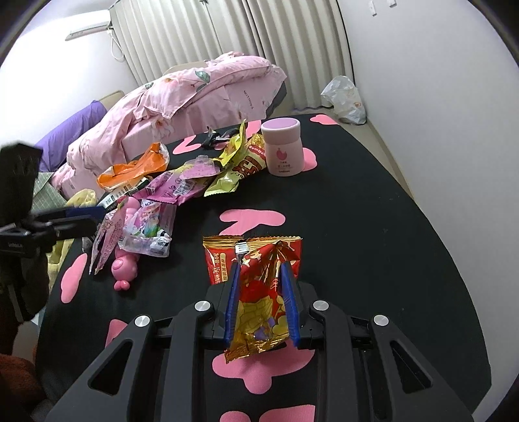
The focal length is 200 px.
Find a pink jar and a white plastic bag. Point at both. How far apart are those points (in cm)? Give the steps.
Pink jar: at (281, 146), depth ≈ 23.2 cm
White plastic bag: at (343, 97), depth ≈ 133.3 cm
Difference across the image ≈ 112.9 cm
Depth difference = 133.3 - 23.2 = 110.1 cm
Total distance = √(difference across the image² + depth difference²) = √(112.9² + 110.1²) = 157.7 cm
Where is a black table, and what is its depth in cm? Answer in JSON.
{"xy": [356, 227], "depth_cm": 17.7}
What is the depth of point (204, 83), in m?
0.496
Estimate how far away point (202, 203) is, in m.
0.248
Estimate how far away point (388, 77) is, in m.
0.727
